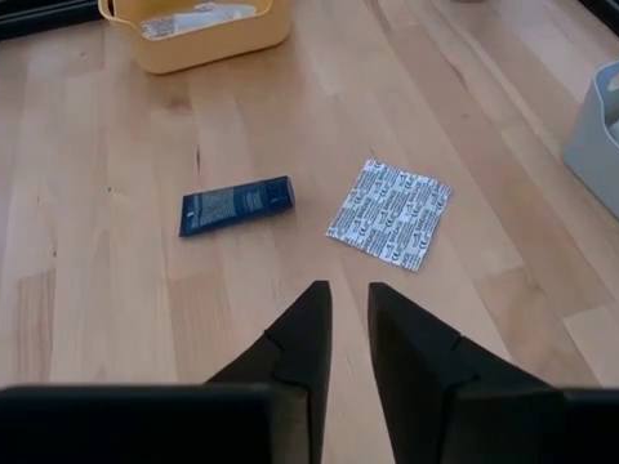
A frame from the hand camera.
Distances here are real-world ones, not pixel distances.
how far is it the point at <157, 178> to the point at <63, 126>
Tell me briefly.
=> Looks like 14.3 cm.
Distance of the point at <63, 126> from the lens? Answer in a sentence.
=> That's 45.2 cm.
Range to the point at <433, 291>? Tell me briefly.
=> Maybe 32.4 cm.
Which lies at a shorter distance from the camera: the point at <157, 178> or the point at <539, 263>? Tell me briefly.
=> The point at <539, 263>, by the look of it.
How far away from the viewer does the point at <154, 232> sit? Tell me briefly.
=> 37.2 cm or so.
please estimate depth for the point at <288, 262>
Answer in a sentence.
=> It's about 34.7 cm away.
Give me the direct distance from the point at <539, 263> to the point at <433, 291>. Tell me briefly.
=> Around 8.9 cm, point to point.
